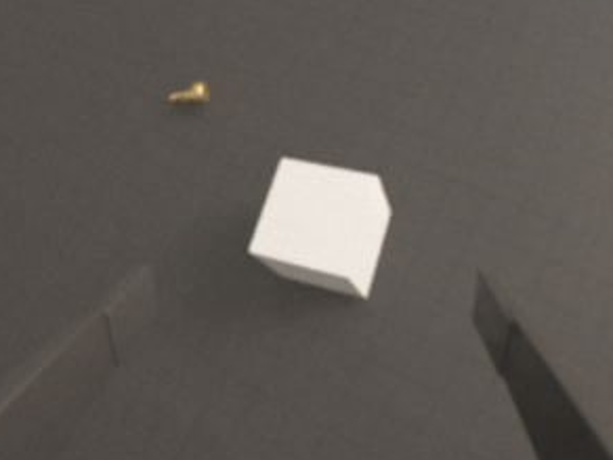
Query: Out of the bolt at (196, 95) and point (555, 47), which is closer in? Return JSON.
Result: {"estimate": "point (555, 47)"}
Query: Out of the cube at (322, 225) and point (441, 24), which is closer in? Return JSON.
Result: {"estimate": "cube at (322, 225)"}
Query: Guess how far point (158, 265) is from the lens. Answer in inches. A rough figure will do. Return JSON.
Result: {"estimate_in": 13}
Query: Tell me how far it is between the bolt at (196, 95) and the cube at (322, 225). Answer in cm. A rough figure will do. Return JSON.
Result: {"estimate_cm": 16}
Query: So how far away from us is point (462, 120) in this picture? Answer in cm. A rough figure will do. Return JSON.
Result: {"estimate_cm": 31}
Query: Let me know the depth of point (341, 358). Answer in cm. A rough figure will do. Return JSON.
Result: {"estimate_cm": 28}
